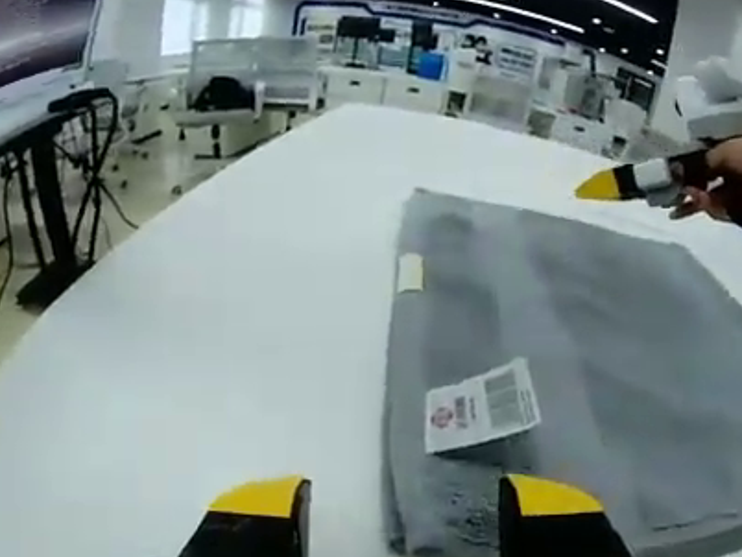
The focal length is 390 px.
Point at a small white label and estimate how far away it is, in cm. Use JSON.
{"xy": [490, 406], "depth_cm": 15.7}
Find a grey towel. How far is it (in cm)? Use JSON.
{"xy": [678, 415], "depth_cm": 19.0}
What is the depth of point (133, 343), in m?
0.169
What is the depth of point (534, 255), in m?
0.327
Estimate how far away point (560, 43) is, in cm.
498.1
